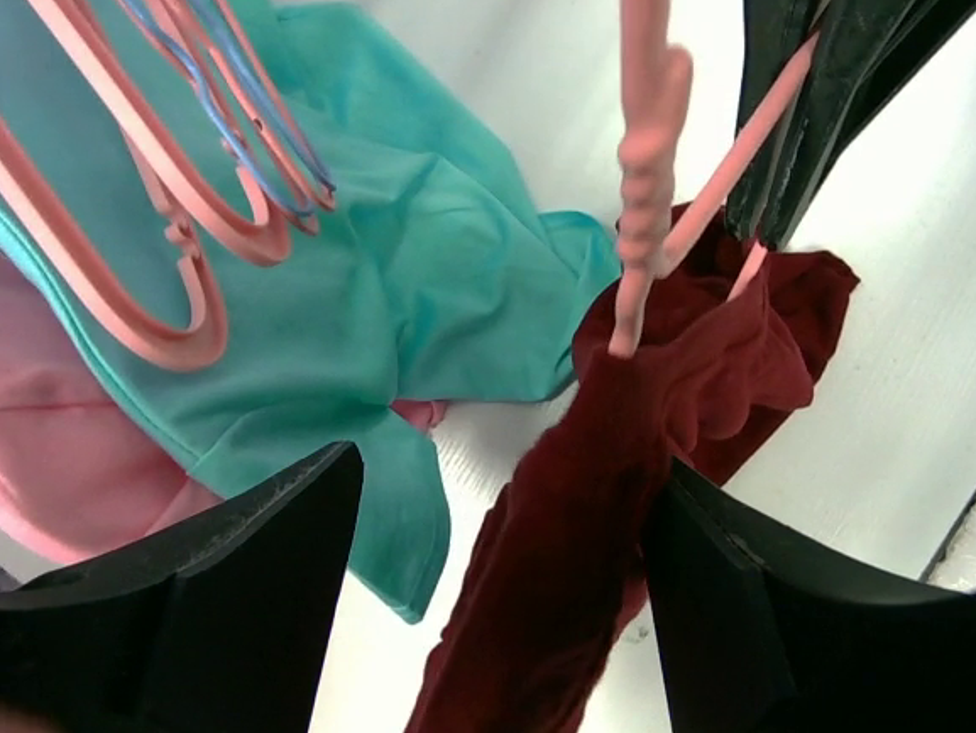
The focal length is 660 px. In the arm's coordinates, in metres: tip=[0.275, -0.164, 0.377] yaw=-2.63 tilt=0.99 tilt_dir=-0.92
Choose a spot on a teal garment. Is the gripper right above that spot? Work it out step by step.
Teal garment: at (435, 290)
Going straight down, the gripper lands at: (612, 448)
Gap right in the picture ≈ -0.132 m
Gap up in the picture ≈ 0.120 m
Picture right, in the arm's axes = (cos(yaw), sin(yaw)) = (cos(-2.63), sin(-2.63)) = (-0.872, -0.490)
Picture up, in the arm's axes = (-sin(yaw), cos(yaw)) = (0.490, -0.872)
Move = gap right · picture right + gap up · picture up = -0.132 · (-0.872, -0.490) + 0.120 · (0.490, -0.872) = (0.174, -0.040) m
Goal = tip + move = (0.275, -0.164) + (0.174, -0.040) = (0.449, -0.204) m
Distance to move = √(0.174² + (-0.040)²) = 0.179 m
Lined up (within 0.02 m)? 0.179 ≥ 0.02, so no
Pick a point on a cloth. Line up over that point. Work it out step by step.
Cloth: at (518, 586)
Going straight down, the gripper lands at: (612, 448)
Gap right in the picture ≈ 0.010 m, ignoring height (the point only appears left of the landing spot because of the viewpoint)
Gap up in the picture ≈ -0.024 m
Picture right, in the arm's axes = (cos(yaw), sin(yaw)) = (cos(-2.63), sin(-2.63)) = (-0.872, -0.490)
Picture up, in the arm's axes = (-sin(yaw), cos(yaw)) = (0.490, -0.872)
Move = gap right · picture right + gap up · picture up = 0.010 · (-0.872, -0.490) + (-0.024) · (0.490, -0.872) = (-0.020, 0.016) m
Goal = tip + move = (0.275, -0.164) + (-0.020, 0.016) = (0.255, -0.148) m
Distance to move = √((-0.020)² + 0.016²) = 0.026 m
Lined up before the move (within 0.02 m)? 0.026 ≥ 0.02, so no
